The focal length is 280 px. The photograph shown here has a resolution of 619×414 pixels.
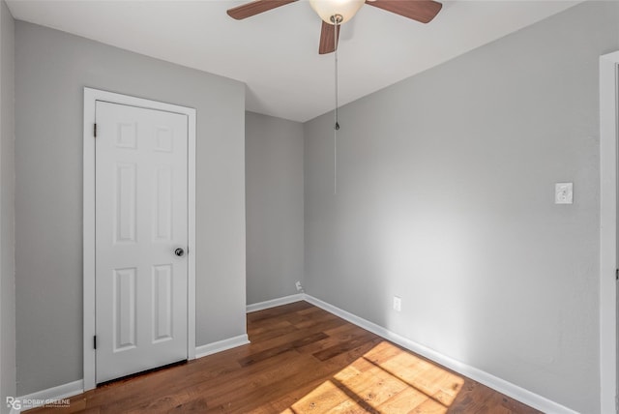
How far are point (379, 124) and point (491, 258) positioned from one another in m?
1.58

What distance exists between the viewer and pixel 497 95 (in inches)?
78.4

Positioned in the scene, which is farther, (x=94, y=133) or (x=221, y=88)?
(x=221, y=88)

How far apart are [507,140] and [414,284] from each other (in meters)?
1.38

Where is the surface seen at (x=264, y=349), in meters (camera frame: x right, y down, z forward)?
(-0.41, 1.31, 2.58)

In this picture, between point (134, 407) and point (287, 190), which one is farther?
point (287, 190)

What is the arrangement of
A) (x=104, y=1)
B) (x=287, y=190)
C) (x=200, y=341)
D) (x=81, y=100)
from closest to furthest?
(x=104, y=1) < (x=81, y=100) < (x=200, y=341) < (x=287, y=190)

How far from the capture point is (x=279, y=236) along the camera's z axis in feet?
12.4

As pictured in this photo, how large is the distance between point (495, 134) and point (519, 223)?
643 mm

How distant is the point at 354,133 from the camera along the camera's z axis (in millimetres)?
3133

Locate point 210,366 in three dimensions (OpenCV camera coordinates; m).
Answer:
(-0.81, 1.31, 2.31)

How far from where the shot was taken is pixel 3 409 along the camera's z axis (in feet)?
5.03

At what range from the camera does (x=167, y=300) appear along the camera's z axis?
7.56 feet

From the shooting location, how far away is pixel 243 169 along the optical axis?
8.90 feet

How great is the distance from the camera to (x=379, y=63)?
91.6 inches

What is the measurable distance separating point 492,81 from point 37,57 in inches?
123

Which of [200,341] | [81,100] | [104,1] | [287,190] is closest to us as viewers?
[104,1]

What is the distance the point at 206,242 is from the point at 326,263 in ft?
5.28

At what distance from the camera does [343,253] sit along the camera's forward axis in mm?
3303

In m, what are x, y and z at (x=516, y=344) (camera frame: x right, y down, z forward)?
(1.40, 0.93, 1.90)

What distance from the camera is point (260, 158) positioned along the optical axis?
362 centimetres

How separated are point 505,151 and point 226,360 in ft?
8.89
